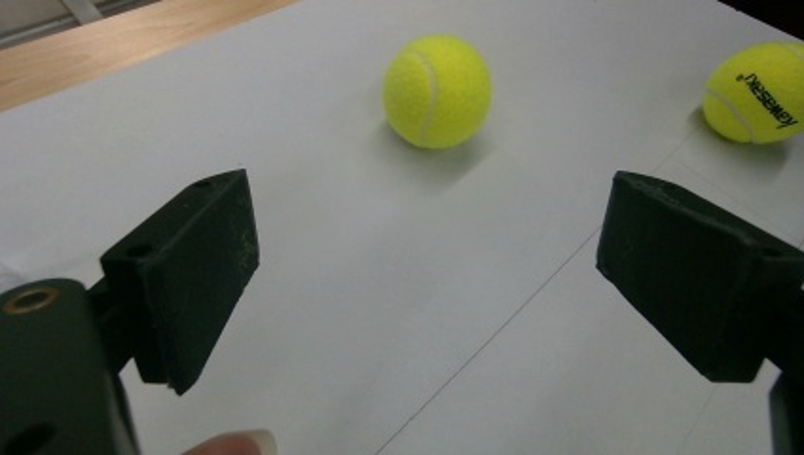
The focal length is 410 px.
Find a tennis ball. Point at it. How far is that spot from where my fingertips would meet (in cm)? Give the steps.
Where the fingertips would meet: at (419, 209), depth ≈ 10.8 cm
Tennis ball: at (437, 93), depth ≈ 22.2 cm
Forward = object depth − fingertip depth = 22.2 − 10.8 = 11.4 cm
Right of the fingertips ≈ 1.4 cm
Down from the fingertips ≈ -6.8 cm
Straight-line distance = √(forward² + right² + down²) = √(11.4² + 1.4² + (-6.8)²) = 13.3 cm
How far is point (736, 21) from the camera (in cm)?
40.3
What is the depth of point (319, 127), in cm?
26.9
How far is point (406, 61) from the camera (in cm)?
22.7
